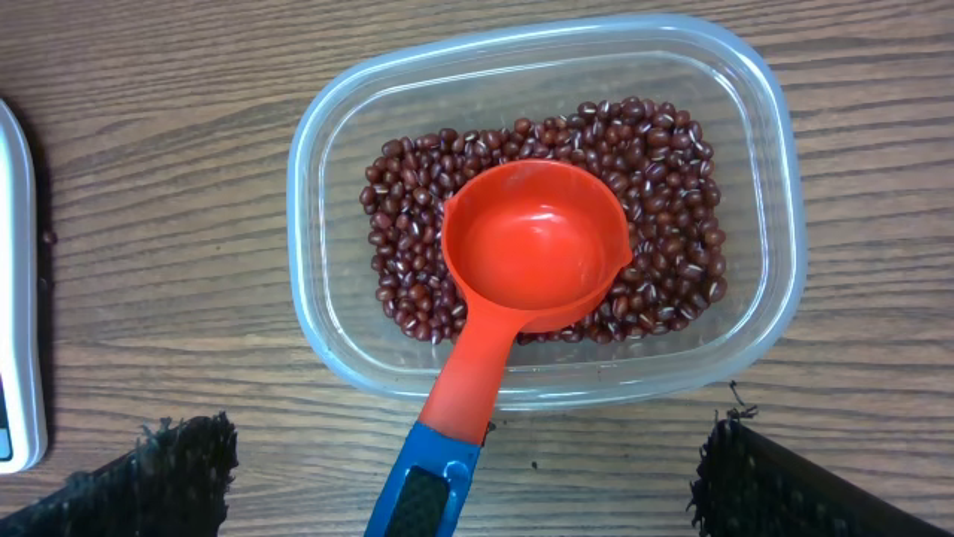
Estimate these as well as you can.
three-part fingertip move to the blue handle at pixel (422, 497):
Left by 1.4 centimetres, then down by 4.0 centimetres, then forward by 2.1 centimetres
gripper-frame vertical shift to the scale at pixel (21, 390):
Down by 8.5 centimetres
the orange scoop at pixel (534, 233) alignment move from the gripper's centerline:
Right by 2.3 centimetres, then up by 0.6 centimetres
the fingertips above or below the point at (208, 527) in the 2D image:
Above
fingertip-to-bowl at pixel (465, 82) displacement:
Left by 0.3 centimetres, then up by 6.0 centimetres, then forward by 10.6 centimetres
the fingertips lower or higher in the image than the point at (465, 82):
Lower
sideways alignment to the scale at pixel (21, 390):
Left by 22.7 centimetres
